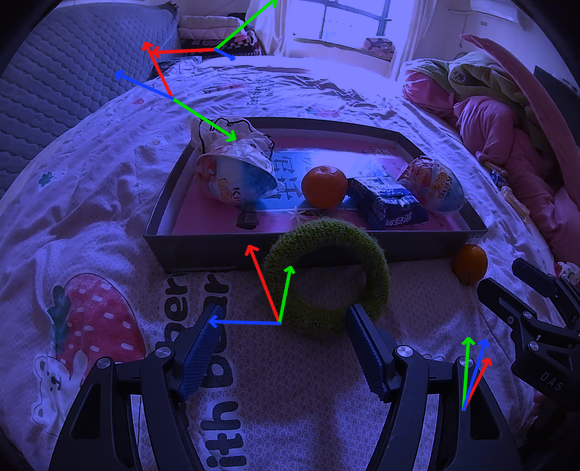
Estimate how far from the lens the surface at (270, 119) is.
The surface at (270, 119) sits 28.0 centimeters from the camera.
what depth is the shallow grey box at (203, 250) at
The scene depth at the shallow grey box at (203, 250) is 13.8 centimeters.
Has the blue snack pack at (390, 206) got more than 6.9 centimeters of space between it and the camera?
Yes
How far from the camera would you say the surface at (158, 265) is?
As far as I can tell, the surface at (158, 265) is 14.5 centimeters from the camera.
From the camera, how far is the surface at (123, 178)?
The camera is separated from the surface at (123, 178) by 20.7 centimeters.
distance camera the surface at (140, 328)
In camera coordinates, the surface at (140, 328) has a depth of 11.3 centimeters.
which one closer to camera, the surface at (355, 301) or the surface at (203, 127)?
Checking the surface at (355, 301) against the surface at (203, 127), the one with less depth is the surface at (355, 301).
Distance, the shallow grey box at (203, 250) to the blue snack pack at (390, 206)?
The shallow grey box at (203, 250) and the blue snack pack at (390, 206) are 14.6 centimeters apart.
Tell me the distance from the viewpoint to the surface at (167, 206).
The photo places the surface at (167, 206) at a depth of 16.3 centimeters.
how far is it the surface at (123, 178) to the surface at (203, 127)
Between the surface at (123, 178) and the surface at (203, 127), the distance is 12.3 centimeters.
